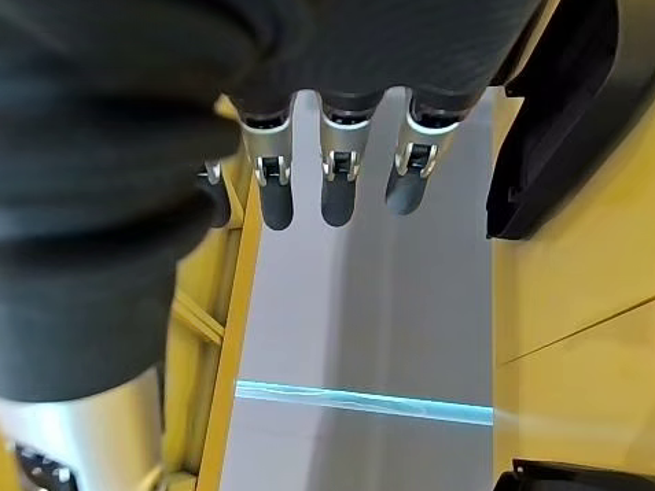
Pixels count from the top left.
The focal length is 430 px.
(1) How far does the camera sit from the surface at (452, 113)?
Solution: Maybe 11.9cm.
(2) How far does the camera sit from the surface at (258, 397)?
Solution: Maybe 73.9cm.
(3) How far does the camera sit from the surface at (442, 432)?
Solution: Maybe 67.7cm.
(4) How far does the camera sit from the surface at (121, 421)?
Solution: Maybe 6.7cm.
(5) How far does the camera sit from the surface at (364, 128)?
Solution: Maybe 14.8cm.
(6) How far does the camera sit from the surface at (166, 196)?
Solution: Maybe 6.0cm.
